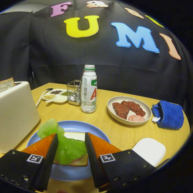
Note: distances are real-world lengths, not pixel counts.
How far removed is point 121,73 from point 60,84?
542 millimetres

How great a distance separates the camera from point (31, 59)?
0.694 m

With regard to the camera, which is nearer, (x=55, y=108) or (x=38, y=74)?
(x=55, y=108)

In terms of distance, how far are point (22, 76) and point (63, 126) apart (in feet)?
2.868

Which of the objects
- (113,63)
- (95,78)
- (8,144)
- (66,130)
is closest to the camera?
(8,144)

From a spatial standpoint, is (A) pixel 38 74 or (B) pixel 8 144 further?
(A) pixel 38 74

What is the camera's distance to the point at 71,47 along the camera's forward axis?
60.6 cm

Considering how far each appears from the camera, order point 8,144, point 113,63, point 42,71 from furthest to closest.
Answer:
point 42,71, point 113,63, point 8,144

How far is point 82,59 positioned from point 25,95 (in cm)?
57.6

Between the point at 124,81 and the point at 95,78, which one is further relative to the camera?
the point at 124,81

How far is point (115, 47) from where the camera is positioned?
56.4 centimetres

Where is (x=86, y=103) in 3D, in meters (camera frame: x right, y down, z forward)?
(-0.039, 0.032, 0.348)

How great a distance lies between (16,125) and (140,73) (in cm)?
77.0

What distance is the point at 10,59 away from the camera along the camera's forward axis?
457 mm

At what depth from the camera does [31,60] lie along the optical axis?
0.700 m

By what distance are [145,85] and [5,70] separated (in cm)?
123.9

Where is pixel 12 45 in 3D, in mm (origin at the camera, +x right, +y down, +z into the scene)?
(-746, -627, 401)

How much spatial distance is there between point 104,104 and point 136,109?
168 millimetres

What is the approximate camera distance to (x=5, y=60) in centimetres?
40.4

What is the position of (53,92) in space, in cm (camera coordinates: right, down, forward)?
(-27.4, -3.3, 51.6)

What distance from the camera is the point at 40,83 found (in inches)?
31.75

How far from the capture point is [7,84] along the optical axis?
13.7 cm

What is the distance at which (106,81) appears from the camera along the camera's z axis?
687mm
